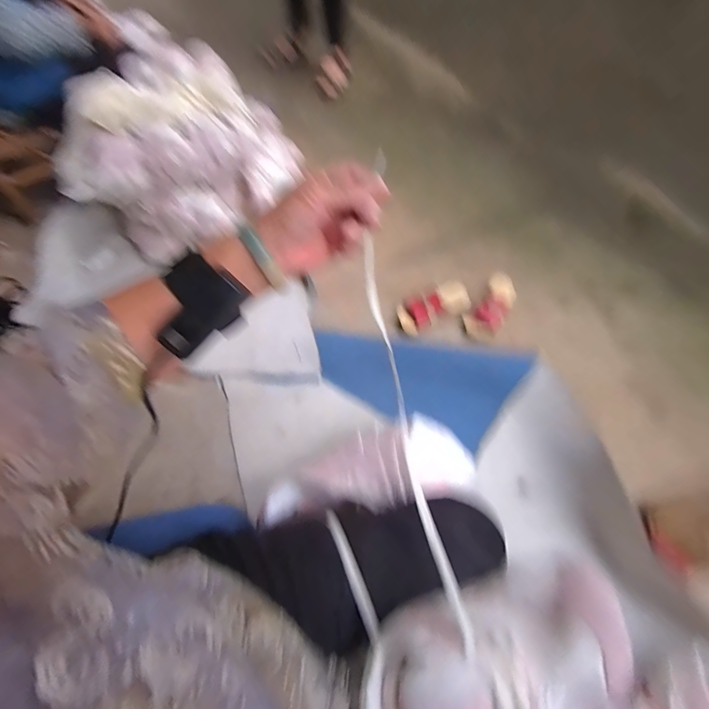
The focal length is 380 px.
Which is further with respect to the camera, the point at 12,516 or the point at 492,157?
the point at 492,157

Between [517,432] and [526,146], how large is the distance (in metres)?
1.72

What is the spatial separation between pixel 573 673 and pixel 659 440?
2.805 feet

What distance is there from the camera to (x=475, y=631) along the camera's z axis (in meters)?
0.33

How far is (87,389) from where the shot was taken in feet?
0.87

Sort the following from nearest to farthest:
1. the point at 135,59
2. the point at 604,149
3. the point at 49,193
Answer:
1. the point at 135,59
2. the point at 49,193
3. the point at 604,149

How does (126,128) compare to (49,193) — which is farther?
(49,193)

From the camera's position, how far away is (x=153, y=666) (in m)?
0.20

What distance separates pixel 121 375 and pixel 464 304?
975 mm

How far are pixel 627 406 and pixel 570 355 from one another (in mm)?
192

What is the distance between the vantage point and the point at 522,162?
6.445ft

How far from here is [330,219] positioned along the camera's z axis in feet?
1.02

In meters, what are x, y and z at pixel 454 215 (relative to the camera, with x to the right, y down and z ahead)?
(0.388, -0.539, 1.453)

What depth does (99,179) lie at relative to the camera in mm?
902

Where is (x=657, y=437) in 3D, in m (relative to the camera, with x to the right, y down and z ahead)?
(0.750, 0.205, 0.931)

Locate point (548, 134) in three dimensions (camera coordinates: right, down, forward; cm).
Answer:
(101.4, -114.7, 195.8)

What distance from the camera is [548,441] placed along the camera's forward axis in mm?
888

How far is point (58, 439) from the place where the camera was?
0.761ft

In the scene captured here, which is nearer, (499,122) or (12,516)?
(12,516)

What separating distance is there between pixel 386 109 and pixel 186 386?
161.3cm

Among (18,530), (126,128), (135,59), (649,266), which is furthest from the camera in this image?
(649,266)

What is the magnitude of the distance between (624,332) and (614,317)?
0.209ft

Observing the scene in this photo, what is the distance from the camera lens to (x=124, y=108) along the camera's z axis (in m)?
0.89
